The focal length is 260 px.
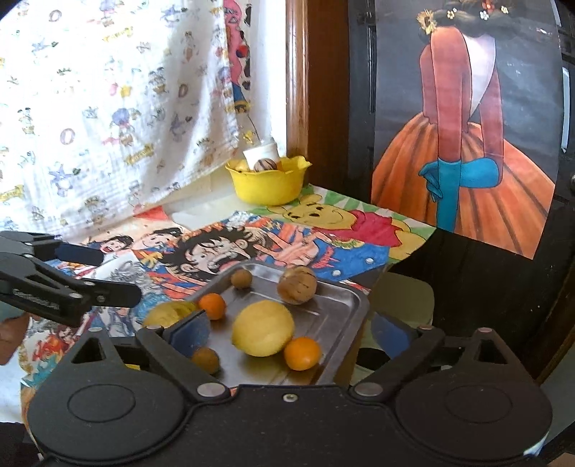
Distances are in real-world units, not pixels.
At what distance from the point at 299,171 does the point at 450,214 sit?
1.595 ft

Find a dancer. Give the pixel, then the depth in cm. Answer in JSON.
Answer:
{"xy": [467, 126], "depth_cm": 57.4}

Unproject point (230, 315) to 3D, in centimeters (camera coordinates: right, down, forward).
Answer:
(-7.2, 8.3, 31.5)

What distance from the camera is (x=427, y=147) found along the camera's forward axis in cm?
68.2

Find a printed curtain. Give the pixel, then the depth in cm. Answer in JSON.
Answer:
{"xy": [108, 108], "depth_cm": 39.2}

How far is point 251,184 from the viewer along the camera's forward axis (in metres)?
0.599

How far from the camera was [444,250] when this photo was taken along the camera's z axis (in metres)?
0.766

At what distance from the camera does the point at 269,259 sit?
0.440m

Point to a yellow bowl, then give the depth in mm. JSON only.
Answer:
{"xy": [270, 183], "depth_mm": 590}

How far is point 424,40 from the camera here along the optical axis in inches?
20.92

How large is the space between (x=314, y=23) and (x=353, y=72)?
22.7 cm

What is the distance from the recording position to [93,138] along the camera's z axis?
1.292ft

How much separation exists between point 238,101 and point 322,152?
29.3 centimetres

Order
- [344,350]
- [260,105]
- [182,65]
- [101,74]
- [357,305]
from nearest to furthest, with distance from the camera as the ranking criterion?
[344,350], [357,305], [101,74], [182,65], [260,105]

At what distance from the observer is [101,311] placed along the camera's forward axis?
0.952 ft

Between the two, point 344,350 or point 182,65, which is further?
point 182,65

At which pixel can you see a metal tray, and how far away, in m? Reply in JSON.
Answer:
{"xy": [345, 298], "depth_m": 0.328}

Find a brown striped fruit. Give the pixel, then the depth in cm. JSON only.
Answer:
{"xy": [297, 285], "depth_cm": 30.8}

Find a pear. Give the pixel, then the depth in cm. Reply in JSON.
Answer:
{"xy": [169, 311], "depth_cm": 24.6}

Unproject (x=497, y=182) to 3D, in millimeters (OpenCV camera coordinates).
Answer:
(585, -184, 575)

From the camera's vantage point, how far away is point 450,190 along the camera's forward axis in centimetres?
68.5

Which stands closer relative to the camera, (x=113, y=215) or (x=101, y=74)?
(x=101, y=74)

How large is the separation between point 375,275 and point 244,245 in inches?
9.36
